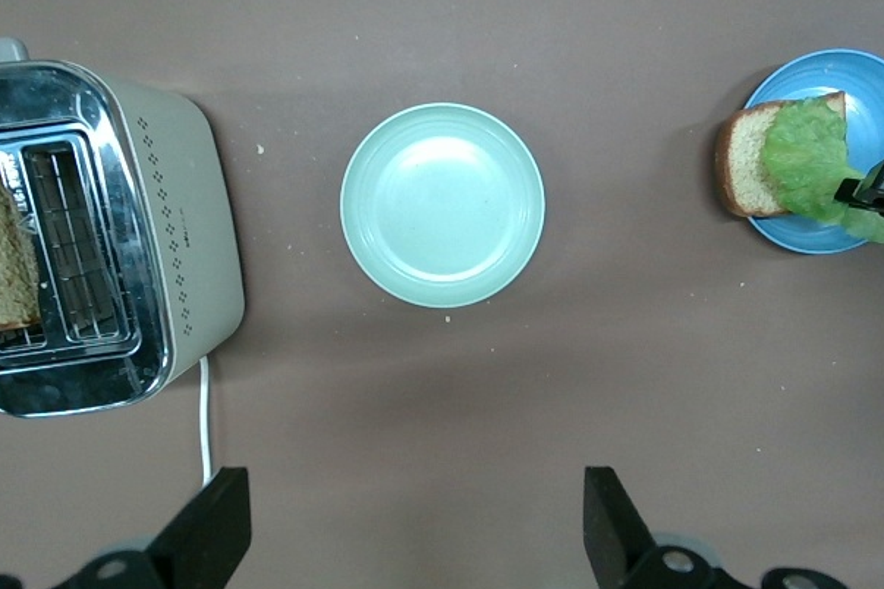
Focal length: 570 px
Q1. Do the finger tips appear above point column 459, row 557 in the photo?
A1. Yes

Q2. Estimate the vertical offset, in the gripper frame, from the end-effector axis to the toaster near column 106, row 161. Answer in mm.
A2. Up by 112 mm

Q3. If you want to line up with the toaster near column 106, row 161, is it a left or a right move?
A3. Left

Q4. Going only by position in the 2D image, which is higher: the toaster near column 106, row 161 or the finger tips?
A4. The toaster near column 106, row 161

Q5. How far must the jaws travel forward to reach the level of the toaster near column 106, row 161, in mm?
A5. About 229 mm

